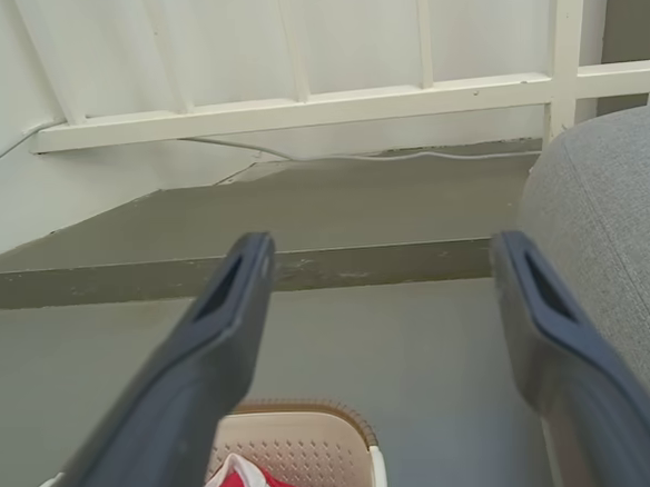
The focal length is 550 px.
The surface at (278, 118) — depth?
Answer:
Maybe 846 mm.
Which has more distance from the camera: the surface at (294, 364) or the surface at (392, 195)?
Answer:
That's the surface at (392, 195).
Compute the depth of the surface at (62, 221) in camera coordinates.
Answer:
Roughly 1006 mm.
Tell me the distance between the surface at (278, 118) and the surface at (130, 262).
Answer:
Somewhere around 326 mm.
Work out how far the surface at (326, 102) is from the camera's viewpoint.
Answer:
Around 821 mm.
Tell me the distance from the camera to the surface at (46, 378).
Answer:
About 801 mm from the camera.
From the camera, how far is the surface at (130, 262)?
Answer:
That's 883 mm.
